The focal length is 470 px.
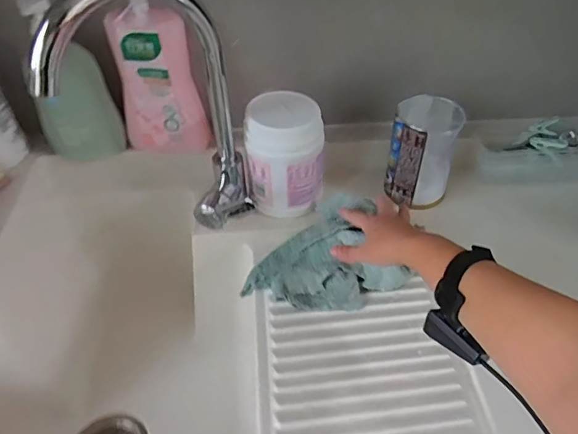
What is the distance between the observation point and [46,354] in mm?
731

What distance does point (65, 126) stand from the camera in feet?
2.326

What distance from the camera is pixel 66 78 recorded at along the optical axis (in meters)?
0.680

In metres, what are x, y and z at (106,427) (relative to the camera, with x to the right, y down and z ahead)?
(-0.262, 0.309, 0.722)

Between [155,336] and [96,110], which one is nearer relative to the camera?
[96,110]

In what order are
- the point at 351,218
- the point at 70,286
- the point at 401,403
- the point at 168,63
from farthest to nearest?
the point at 70,286 → the point at 168,63 → the point at 351,218 → the point at 401,403

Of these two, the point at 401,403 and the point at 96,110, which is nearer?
the point at 401,403

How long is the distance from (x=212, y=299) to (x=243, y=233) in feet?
0.389

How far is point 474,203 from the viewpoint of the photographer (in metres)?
0.739

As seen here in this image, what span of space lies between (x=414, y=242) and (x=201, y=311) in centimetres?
39.6

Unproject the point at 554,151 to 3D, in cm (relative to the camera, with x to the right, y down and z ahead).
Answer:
(43.0, -10.6, 71.6)

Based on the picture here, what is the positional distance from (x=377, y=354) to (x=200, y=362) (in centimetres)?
33.1

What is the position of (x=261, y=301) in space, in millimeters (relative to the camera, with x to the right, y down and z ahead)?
(-33, 111, 621)

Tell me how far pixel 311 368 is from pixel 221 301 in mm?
229

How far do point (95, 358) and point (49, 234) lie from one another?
200mm

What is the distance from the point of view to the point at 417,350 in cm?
54.4

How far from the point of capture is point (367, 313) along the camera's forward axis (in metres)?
0.585

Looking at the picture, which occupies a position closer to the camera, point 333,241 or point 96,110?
point 333,241

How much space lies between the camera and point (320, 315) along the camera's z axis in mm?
587

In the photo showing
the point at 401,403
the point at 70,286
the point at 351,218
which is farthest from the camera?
the point at 70,286

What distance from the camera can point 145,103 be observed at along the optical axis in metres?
0.685

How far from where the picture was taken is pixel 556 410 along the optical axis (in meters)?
0.305

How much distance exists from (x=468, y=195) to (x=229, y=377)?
0.477 m
